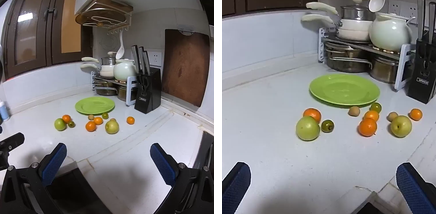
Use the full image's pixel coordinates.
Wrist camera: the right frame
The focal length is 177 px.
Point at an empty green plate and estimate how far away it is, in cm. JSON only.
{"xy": [344, 90], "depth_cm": 56.5}
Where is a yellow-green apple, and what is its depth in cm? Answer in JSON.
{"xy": [401, 126], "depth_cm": 36.3}
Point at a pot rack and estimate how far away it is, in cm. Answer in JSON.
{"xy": [403, 68], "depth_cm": 52.4}
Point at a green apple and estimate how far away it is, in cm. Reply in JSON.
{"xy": [307, 128], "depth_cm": 35.0}
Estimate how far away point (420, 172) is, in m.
0.295
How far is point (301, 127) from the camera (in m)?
0.350
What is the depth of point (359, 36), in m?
0.633
